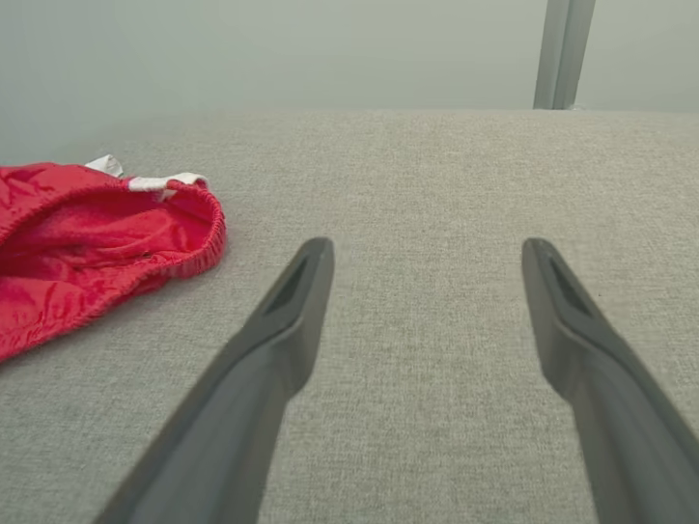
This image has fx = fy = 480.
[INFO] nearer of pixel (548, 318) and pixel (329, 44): Pixel (548, 318)
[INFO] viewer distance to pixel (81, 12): 717 mm
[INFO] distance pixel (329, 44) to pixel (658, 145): 511 mm
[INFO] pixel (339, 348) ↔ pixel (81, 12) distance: 753 mm
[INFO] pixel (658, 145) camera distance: 330 mm
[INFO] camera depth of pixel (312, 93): 751 mm
